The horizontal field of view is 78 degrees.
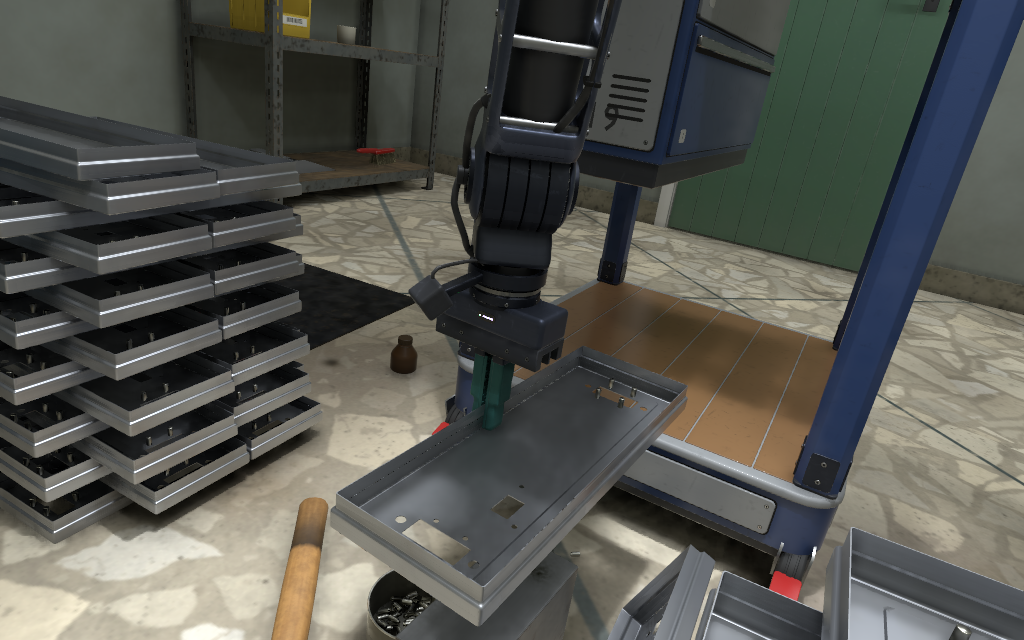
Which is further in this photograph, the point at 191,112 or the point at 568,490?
the point at 191,112

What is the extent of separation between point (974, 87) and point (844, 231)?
2.102m

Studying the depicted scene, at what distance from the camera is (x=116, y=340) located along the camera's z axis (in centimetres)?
76.2

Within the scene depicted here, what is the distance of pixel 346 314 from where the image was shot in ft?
4.763

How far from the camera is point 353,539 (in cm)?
45.2

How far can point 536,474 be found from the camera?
557 mm

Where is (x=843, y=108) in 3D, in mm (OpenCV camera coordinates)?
(1237, -789, 2380)

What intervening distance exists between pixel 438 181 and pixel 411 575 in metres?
2.854

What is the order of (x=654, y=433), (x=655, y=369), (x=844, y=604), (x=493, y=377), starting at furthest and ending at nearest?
1. (x=655, y=369)
2. (x=654, y=433)
3. (x=493, y=377)
4. (x=844, y=604)

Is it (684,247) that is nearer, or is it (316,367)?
(316,367)

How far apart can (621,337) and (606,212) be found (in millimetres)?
1913

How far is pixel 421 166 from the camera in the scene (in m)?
2.874

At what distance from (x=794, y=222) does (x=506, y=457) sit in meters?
2.353

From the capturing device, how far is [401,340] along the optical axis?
1214 millimetres

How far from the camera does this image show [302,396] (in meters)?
0.994

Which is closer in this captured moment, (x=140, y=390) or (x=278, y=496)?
(x=140, y=390)

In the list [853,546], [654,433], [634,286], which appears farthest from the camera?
[634,286]

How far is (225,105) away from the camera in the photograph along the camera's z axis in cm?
241.9

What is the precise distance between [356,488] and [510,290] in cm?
19.8

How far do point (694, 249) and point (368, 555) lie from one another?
2.033 metres

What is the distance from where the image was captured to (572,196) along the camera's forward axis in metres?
0.511

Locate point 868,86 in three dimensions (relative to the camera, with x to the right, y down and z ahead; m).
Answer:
(1.299, -0.851, 2.324)

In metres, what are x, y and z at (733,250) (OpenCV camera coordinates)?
(0.900, -0.282, 2.591)
